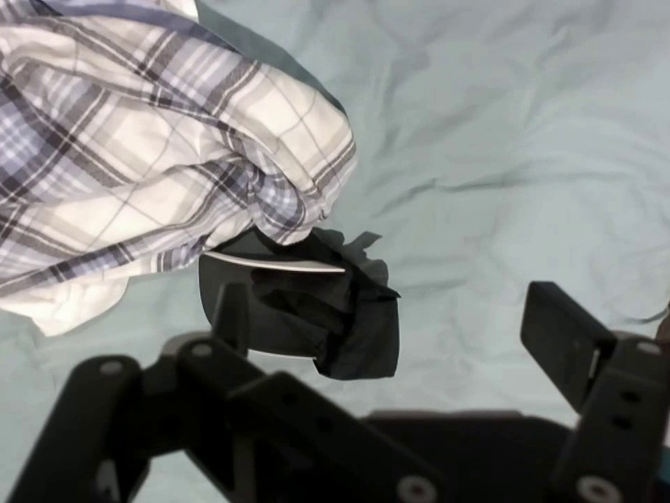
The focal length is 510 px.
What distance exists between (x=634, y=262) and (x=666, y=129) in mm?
148

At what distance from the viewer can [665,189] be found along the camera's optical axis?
0.524 m

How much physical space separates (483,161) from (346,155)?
0.136m

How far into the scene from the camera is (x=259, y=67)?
350mm

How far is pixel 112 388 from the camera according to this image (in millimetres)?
98

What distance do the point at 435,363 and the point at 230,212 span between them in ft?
1.069

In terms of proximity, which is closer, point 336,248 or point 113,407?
point 113,407

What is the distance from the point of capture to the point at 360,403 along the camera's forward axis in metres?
0.639

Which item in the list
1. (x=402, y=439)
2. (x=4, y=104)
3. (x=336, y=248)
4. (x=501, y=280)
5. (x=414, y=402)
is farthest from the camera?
(x=414, y=402)

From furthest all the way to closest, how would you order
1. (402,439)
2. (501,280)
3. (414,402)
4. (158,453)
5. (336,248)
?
(414,402) → (501,280) → (336,248) → (158,453) → (402,439)

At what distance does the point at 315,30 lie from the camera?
398 millimetres

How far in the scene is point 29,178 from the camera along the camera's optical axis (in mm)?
310

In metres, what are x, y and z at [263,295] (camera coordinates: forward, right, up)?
(0.508, -0.072, -0.044)

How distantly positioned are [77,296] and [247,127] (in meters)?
0.238

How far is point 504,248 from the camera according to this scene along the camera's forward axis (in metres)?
0.535

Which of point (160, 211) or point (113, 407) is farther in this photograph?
point (160, 211)

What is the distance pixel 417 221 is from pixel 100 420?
1.441ft

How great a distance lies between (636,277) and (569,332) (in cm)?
51.9

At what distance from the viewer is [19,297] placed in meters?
0.404

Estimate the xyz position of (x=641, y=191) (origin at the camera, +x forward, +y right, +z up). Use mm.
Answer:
(520, 293, 58)

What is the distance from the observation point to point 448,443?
0.298 ft

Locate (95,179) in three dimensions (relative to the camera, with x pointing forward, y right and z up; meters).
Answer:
(0.329, -0.159, 0.048)

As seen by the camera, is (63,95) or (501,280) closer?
(63,95)
